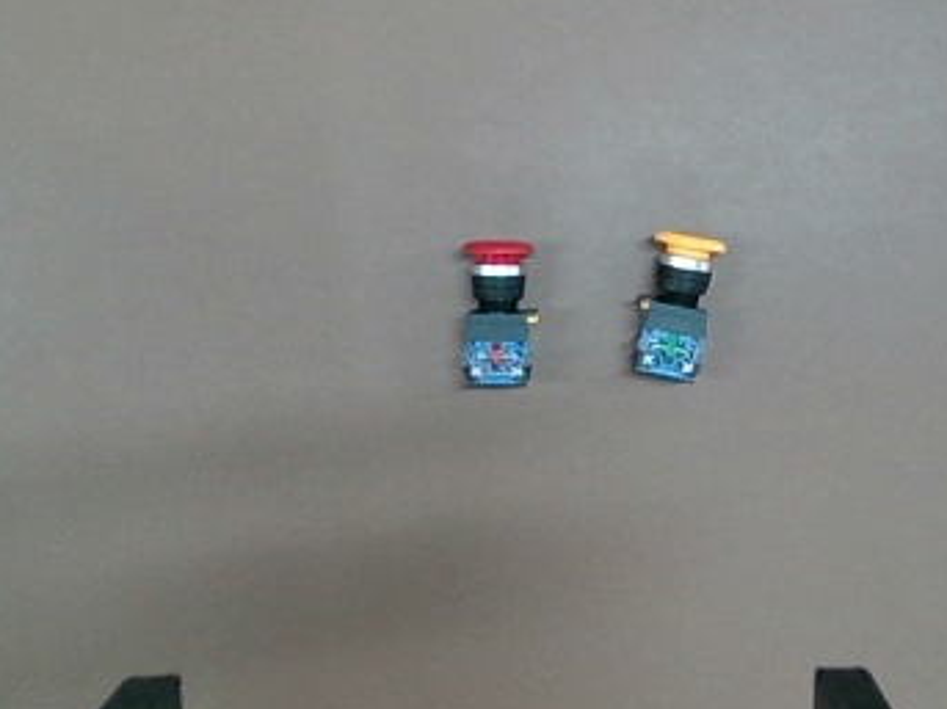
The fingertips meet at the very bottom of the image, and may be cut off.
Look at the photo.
**Question:** What left-right and up-down translation of the end effector aligns it with the red-capped button at (487, 249), leaving depth alone? A rough figure will do.
**Answer:** Left 3 centimeters / up 4 centimeters.

**Question:** what is distance of the red-capped button at (487, 249) to the camera
A rough figure will do.
**Answer:** 57 centimeters.

